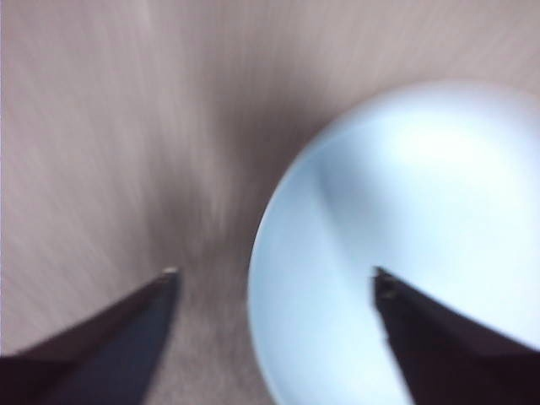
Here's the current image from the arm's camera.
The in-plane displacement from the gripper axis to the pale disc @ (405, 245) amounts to 8.1 centimetres to the right and 3.7 centimetres down.
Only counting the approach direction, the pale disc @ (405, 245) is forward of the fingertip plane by 10.1 centimetres.
